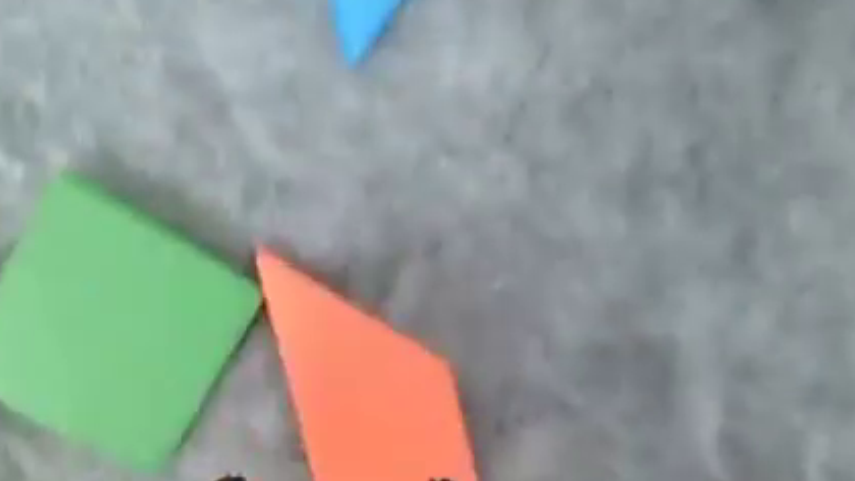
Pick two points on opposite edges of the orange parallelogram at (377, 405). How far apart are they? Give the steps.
Physical span ≈ 2.6 cm
Opposite edges: (300, 427), (455, 385)
Span in the image = sqrt((455 - 300)^2 + (427 - 385)^2) = 161 px
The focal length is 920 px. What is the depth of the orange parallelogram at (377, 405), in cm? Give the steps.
Depth = focal length * physical span / span in the image = 920 * 2.6 / 161 = 14.9 cm
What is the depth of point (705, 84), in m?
0.149
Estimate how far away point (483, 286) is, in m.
0.152
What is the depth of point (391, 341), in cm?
14.8
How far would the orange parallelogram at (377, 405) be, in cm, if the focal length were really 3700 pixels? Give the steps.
Depth = focal length * physical span / span in the image = 3700 * 2.6 / 161 = 59.8 cm
